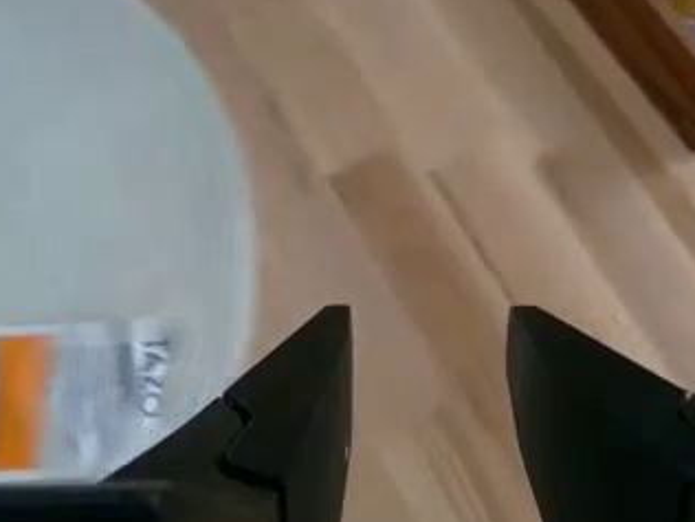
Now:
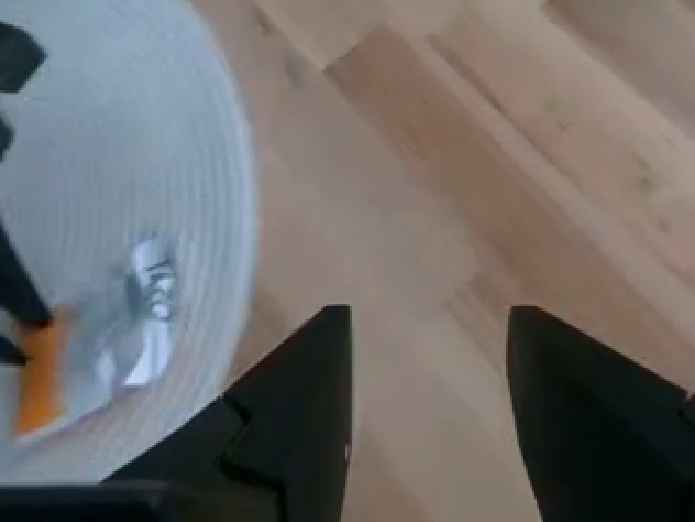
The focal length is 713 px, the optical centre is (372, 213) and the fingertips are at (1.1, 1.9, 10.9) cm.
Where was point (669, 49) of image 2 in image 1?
[627, 232]
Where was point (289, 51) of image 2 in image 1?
[297, 147]
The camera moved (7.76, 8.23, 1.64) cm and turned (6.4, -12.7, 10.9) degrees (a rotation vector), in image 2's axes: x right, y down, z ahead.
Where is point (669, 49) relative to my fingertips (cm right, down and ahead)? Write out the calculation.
Match in image 1: (627, 232)
Lens distortion: small
Corrected for the turn = (627, 232) rotated by (-6.4, 12.7, -10.9) degrees = (832, 248)
Disparity in y = 248 - 49 = 199 px
Pixels from centre = 248 - 213 = 35 px
Depth = (focal length × move down - pixels from centre × move ahead) / disparity = (713 × 8.23 - 35 × 1.64) / 199 = (5867.99 - 57.4) / 199 = 5810.59 / 199 = 29.2 cm
Right of the camera = (x - centre x) × depth / focal length = (669 - 372) × 29.2 / 713 = 12.2 cm
Down from the camera = (y - centre y) × depth / focal length = (49 - 213) × 29.2 / 713 = -6.7 cm
Offset = (right, down, depth) - fingertips = (12.2, -6.7, 29.2) - (1.1, 1.9, 10.9) = (11.1, -8.6, 18.3) cm
Would closing now pinch that exact spot? no
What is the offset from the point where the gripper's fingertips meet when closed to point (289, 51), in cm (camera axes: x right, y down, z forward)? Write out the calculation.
Match in image 1: (297, 147)
Lens distortion: small
Corrected for the turn = (297, 147) rotated by (-6.4, 12.7, -10.9) degrees = (451, 227)
Disparity in y = 227 - 51 = 176 px
Pixels from centre = 227 - 213 = 14 px
Depth = (focal length × move down - pixels from centre × move ahead) / disparity = (713 × 8.23 - 14 × 1.64) / 176 = (5867.99 - 22.96) / 176 = 5845.03 / 176 = 33.2 cm
Right of the camera = (x - centre x) × depth / focal length = (289 - 372) × 33.2 / 713 = -3.9 cm
Down from the camera = (y - centre y) × depth / focal length = (51 - 213) × 33.2 / 713 = -7.5 cm
Offset = (right, down, depth) - fingertips = (-3.9, -7.5, 33.2) - (1.1, 1.9, 10.9) = (-5.0, -9.4, 22.3) cm
Would closing now pinch that exact spot? no
